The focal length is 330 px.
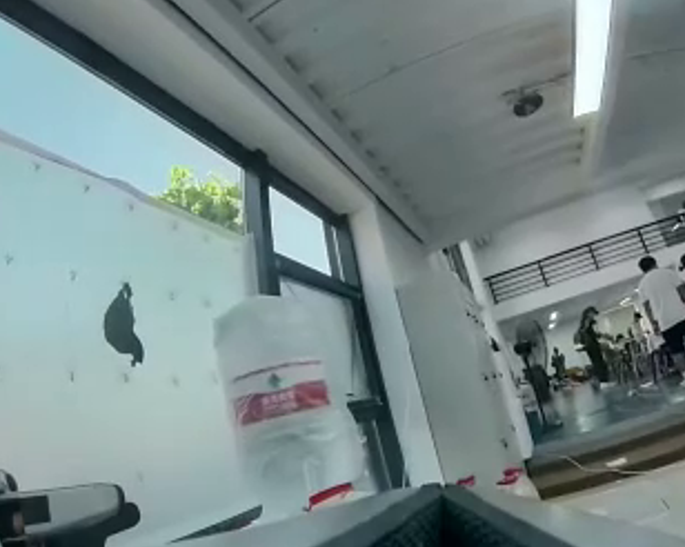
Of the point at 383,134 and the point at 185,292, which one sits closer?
the point at 185,292

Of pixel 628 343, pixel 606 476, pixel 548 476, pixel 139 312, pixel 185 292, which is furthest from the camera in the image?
pixel 628 343

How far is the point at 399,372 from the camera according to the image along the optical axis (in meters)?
2.17

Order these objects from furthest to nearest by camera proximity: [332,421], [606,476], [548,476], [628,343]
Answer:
[628,343]
[548,476]
[606,476]
[332,421]

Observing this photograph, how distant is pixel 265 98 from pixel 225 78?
9.96 inches

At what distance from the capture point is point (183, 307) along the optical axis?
1346mm

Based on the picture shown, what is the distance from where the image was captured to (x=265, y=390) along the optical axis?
0.65 m

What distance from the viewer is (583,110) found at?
1.70m

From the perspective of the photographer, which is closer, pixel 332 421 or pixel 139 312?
pixel 332 421

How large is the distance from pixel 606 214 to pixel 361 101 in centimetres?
358.9

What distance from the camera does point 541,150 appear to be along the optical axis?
258.2 centimetres

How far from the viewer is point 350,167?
97.42 inches

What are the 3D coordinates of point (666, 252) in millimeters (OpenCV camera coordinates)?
(3943, -437, 2976)

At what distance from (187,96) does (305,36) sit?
668mm

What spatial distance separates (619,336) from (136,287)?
4.67m

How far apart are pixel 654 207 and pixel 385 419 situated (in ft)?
14.37

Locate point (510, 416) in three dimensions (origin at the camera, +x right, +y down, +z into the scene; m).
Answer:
(1.225, 1.075, 2.145)

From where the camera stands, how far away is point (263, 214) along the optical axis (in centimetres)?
189.0

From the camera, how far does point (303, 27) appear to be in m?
1.67

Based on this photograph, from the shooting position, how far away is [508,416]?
6.707 feet

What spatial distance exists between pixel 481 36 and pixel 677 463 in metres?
3.15

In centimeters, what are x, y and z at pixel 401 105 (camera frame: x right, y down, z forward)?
(34.6, -113.9, 218.9)

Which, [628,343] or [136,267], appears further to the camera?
[628,343]
